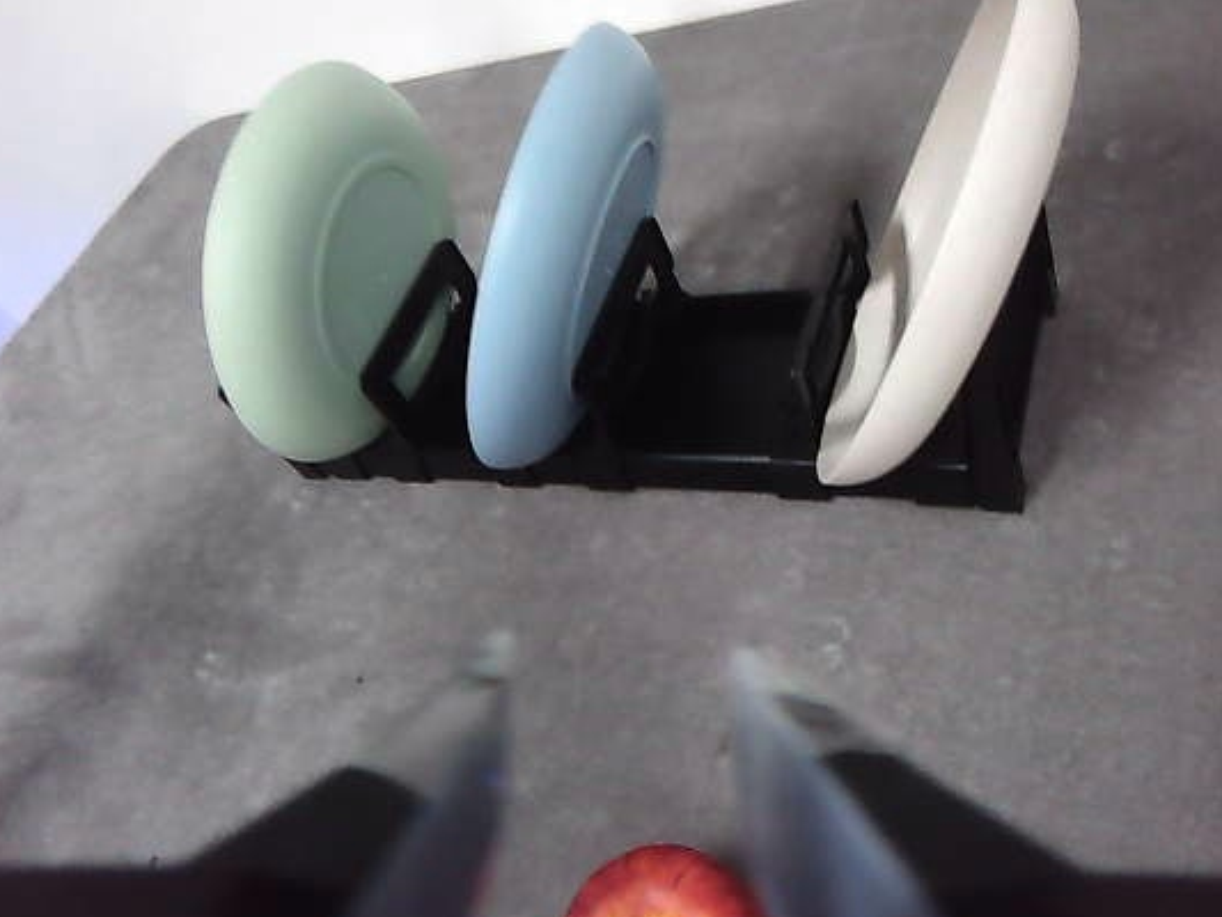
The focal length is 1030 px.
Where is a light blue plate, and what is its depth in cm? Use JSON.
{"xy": [558, 241], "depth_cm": 37.5}
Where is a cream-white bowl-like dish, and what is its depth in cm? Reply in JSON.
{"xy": [957, 234], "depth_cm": 29.1}
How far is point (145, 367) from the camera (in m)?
0.76
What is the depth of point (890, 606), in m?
0.41
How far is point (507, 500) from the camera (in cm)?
52.9
